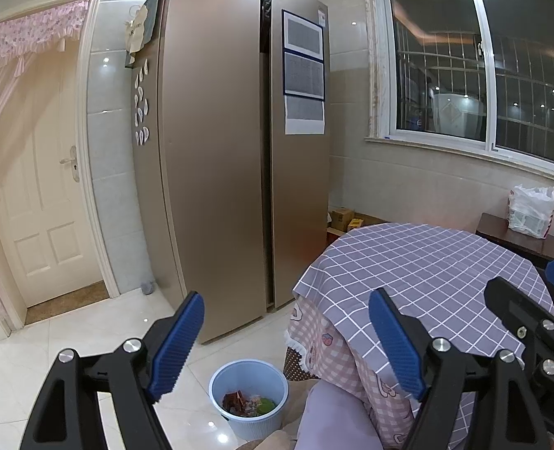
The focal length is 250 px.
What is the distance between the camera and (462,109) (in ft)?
3.715

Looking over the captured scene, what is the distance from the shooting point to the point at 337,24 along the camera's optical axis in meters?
1.425

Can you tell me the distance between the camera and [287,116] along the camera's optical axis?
1.081 m

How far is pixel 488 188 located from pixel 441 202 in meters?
0.314

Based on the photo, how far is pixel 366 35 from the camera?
4.258 ft

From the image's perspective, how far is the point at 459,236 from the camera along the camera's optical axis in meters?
0.609

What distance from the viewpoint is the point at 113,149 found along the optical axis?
123.8 centimetres

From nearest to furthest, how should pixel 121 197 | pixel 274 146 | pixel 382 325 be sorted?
pixel 382 325 → pixel 274 146 → pixel 121 197

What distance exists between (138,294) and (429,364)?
179.8 centimetres

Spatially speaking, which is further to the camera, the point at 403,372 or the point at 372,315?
the point at 372,315

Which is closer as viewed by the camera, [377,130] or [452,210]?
[452,210]

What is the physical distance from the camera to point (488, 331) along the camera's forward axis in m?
0.264

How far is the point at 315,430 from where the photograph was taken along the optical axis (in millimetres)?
332

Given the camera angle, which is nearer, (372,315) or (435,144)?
(372,315)

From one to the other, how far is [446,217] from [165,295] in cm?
177.3

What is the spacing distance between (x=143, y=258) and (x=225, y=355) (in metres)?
0.901

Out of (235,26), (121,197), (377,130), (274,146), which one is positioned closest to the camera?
(235,26)

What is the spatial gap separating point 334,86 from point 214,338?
1817 mm

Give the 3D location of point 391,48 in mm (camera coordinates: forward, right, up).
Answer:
(1303, 776, 1223)

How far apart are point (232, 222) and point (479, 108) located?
5.124 feet

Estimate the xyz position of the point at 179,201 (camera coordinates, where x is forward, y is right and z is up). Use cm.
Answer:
(87.6, -35.5, 8.6)

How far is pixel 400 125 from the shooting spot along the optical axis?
58.99 inches

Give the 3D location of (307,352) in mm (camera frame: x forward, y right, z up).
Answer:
(554, 73, -306)
